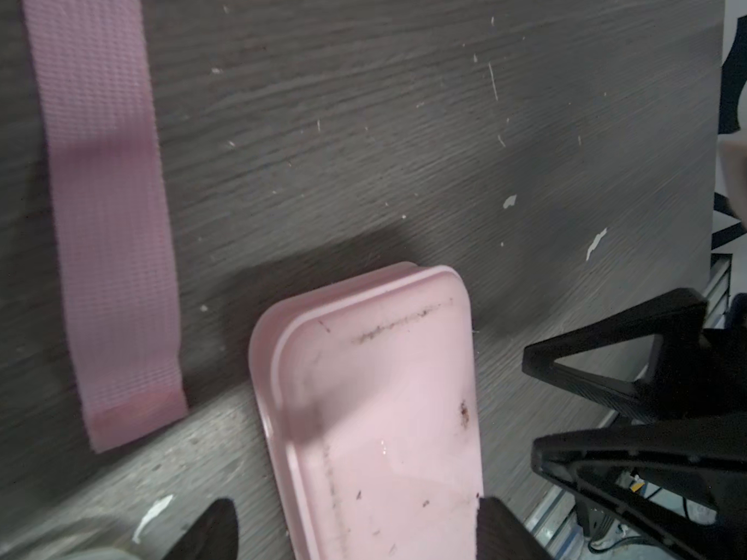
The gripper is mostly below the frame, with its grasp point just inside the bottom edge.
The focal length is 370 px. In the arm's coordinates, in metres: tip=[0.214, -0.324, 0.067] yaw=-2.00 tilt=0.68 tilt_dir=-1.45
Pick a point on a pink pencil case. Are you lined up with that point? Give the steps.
Pink pencil case: at (363, 349)
Going straight down, the gripper lands at: (303, 482)
Offset right in the image ≈ 0.022 m
Offset up in the image ≈ 0.036 m
Image right, in the arm's axes = (cos(yaw), sin(yaw)) = (cos(-2.00), sin(-2.00)) = (-0.416, -0.909)
Image up, in the arm's axes = (-sin(yaw), cos(yaw)) = (0.909, -0.416)
Move = offset right × image right + offset up × image up = 0.022 × (-0.416, -0.909) + 0.036 × (0.909, -0.416) = (0.024, -0.035) m
Goal = tip + move = (0.214, -0.324) + (0.024, -0.035) = (0.238, -0.359) m
Distance to move = √(0.024² + (-0.035)²) = 0.042 m
Lined up (within 0.02 m)? 0.042 ≥ 0.02, so no
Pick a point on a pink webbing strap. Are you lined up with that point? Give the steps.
Pink webbing strap: at (86, 35)
Going straight down, the gripper lands at: (303, 482)
Offset right in the image ≈ -0.047 m
Offset up in the image ≈ 0.116 m
Image right, in the arm's axes = (cos(yaw), sin(yaw)) = (cos(-2.00), sin(-2.00)) = (-0.416, -0.909)
Image up, in the arm's axes = (-sin(yaw), cos(yaw)) = (0.909, -0.416)
Move = offset right × image right + offset up × image up = -0.047 × (-0.416, -0.909) + 0.116 × (0.909, -0.416) = (0.125, -0.006) m
Goal = tip + move = (0.214, -0.324) + (0.125, -0.006) = (0.339, -0.330) m
Distance to move = √(0.125² + (-0.006)²) = 0.125 m
Lined up (within 0.02 m)? 0.125 ≥ 0.02, so no
